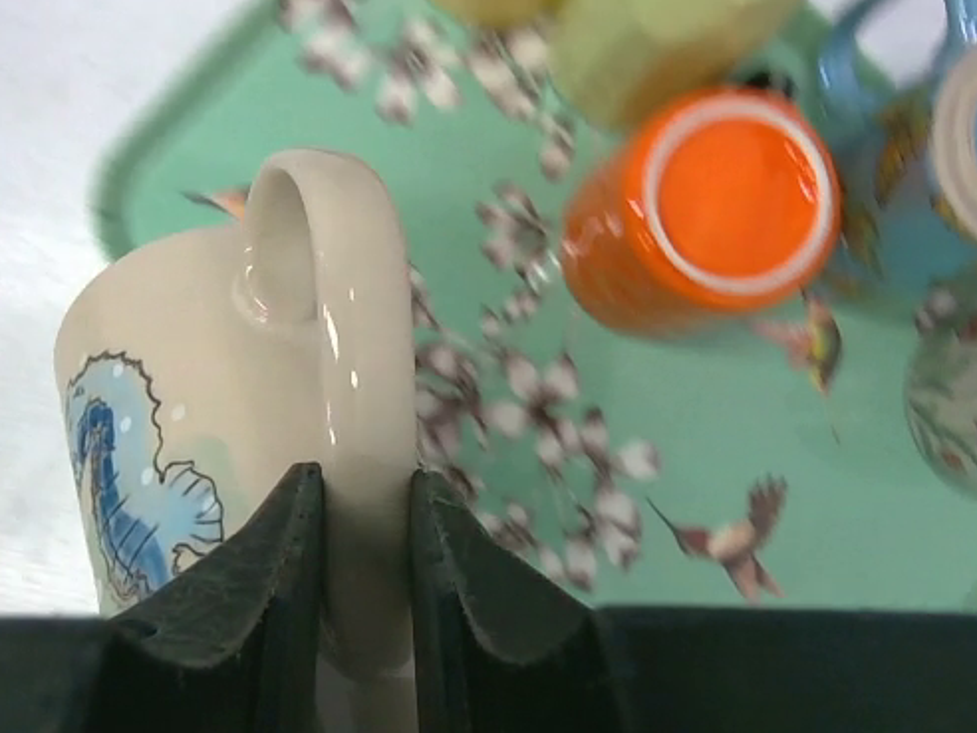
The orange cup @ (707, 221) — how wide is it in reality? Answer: about 4 in
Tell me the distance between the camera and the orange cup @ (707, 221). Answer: about 11 in
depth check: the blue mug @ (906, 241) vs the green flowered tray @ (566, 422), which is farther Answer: the green flowered tray
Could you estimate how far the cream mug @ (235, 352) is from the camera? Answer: about 7 in
